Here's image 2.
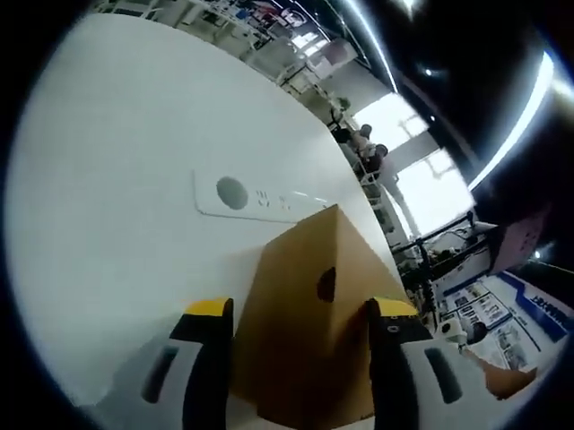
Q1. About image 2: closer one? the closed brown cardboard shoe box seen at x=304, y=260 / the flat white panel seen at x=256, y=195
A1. The closed brown cardboard shoe box

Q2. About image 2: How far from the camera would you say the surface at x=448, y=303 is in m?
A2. 2.630 m

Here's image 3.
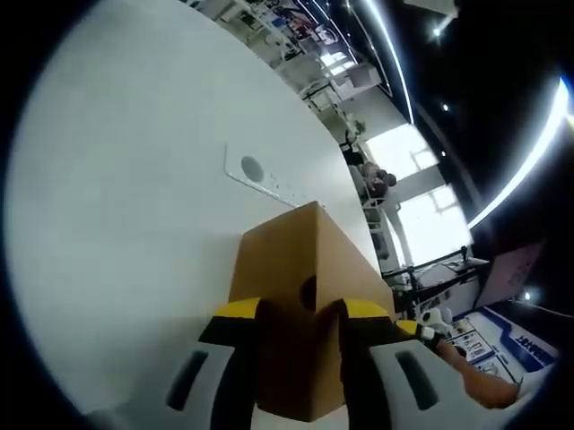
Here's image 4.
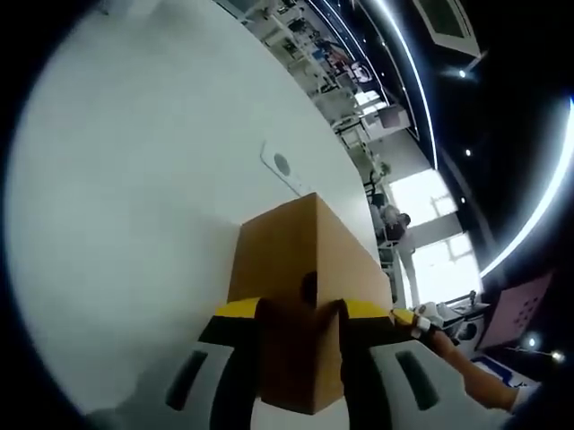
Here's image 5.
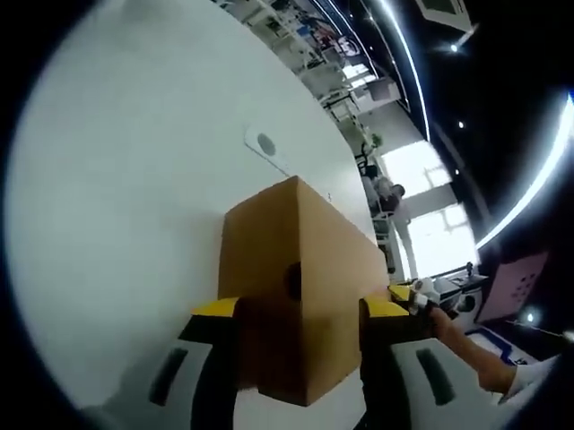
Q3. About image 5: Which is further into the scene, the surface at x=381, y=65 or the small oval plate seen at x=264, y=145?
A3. The surface at x=381, y=65

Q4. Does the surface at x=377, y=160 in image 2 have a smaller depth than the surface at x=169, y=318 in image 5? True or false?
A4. False

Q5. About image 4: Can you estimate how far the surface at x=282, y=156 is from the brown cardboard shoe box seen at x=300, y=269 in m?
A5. 0.259 m

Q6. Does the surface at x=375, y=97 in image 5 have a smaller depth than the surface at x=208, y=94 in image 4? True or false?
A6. False

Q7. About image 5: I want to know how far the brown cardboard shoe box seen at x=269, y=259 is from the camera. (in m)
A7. 0.129 m

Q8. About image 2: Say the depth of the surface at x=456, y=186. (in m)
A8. 3.575 m

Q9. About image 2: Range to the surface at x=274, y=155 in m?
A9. 0.327 m

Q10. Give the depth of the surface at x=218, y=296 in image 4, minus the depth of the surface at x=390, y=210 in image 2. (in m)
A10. -1.812 m

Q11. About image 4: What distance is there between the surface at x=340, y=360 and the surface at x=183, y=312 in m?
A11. 0.122 m

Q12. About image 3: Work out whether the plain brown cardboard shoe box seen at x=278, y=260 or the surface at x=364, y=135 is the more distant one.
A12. The surface at x=364, y=135

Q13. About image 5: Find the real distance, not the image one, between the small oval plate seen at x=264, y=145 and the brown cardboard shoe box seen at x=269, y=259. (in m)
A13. 0.232 m

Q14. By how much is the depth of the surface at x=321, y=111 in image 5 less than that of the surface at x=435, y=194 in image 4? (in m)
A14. 3.838 m

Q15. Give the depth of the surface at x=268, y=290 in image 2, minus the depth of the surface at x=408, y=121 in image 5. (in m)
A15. -4.840 m

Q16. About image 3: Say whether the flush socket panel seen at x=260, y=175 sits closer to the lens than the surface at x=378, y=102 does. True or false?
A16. True

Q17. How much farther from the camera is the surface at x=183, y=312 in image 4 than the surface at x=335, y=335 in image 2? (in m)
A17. 0.041 m

